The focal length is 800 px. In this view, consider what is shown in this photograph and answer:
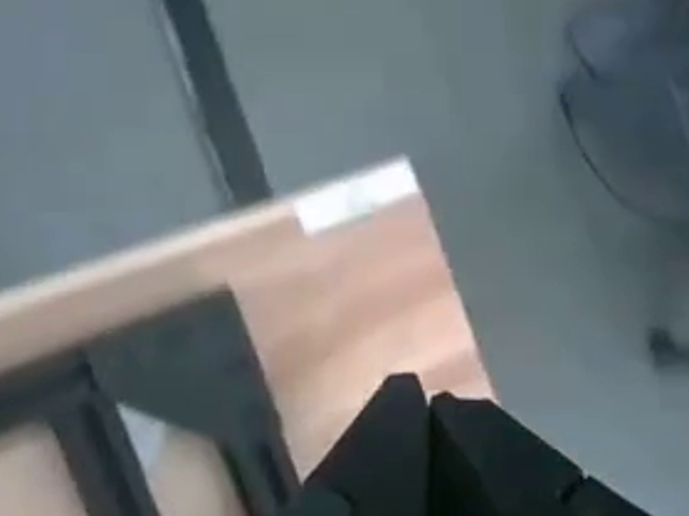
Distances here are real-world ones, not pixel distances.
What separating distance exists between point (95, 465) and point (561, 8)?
1.694 meters

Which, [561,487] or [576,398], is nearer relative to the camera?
[561,487]

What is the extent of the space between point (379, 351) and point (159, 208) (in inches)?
35.59

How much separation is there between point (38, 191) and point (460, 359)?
0.892 m

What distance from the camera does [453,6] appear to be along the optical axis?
5.219 feet

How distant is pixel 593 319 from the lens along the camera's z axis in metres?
1.645

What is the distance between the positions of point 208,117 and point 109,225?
0.247 meters

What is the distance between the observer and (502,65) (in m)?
1.637

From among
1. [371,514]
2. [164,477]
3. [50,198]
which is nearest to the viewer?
[371,514]

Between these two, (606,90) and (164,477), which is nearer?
(164,477)

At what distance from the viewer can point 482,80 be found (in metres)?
1.602

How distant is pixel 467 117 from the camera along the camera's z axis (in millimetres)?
1568

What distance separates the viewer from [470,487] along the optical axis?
7.7cm

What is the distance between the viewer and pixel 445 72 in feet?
5.109

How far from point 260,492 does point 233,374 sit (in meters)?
0.049

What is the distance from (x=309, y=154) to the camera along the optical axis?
1377 millimetres

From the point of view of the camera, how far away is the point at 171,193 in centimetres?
122.9

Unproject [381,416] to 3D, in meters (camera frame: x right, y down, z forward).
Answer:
(0.004, 0.018, 0.090)

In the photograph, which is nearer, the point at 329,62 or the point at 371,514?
the point at 371,514

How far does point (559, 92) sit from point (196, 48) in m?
0.810

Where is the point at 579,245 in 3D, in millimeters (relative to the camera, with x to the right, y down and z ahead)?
(486, -25, 1660)

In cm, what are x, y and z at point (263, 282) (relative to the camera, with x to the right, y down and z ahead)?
(-3.5, 1.1, 34.4)

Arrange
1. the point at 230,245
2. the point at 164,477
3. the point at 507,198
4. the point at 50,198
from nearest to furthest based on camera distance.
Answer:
the point at 164,477 → the point at 230,245 → the point at 50,198 → the point at 507,198
